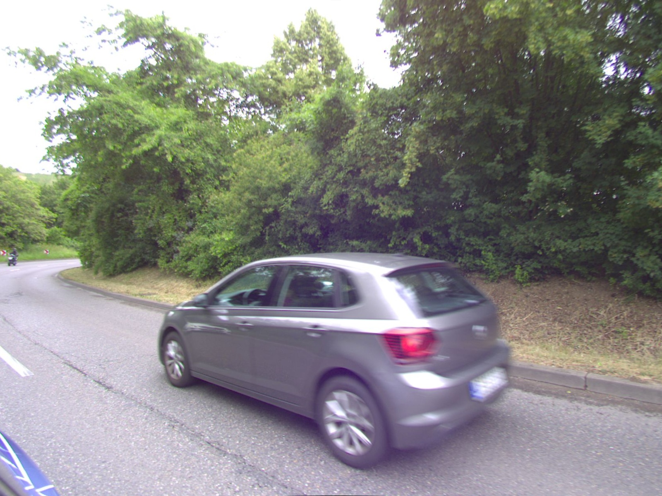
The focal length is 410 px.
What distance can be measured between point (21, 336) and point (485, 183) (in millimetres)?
8862

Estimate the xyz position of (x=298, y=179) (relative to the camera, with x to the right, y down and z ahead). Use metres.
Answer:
(-0.78, -1.63, 10.11)

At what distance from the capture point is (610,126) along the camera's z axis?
541 centimetres

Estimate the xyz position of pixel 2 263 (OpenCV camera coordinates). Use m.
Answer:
(-33.50, 1.55, 42.75)

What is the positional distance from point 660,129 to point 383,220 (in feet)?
17.1

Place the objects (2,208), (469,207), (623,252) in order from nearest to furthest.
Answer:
1. (623,252)
2. (469,207)
3. (2,208)

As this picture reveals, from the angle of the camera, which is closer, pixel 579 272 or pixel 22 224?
pixel 579 272

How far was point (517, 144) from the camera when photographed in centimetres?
695

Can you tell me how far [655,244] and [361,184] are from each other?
5.36 m

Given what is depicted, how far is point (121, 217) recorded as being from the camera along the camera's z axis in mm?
16791

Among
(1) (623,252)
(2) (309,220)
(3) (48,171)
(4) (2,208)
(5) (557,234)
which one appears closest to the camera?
(1) (623,252)

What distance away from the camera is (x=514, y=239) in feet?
24.0

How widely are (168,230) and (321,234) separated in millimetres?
6829

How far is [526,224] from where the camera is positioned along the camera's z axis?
7.57m

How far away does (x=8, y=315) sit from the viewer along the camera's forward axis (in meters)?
10.1

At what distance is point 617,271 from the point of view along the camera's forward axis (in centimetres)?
638

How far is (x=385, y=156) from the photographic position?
7651 mm

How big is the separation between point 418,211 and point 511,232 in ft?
6.42

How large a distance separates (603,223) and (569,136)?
176 centimetres

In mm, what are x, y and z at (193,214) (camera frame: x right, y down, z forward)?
(-5048, -1218, 15334)

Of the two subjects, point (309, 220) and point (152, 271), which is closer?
point (309, 220)

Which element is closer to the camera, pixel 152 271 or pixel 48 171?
pixel 152 271

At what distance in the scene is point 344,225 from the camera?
9825 millimetres
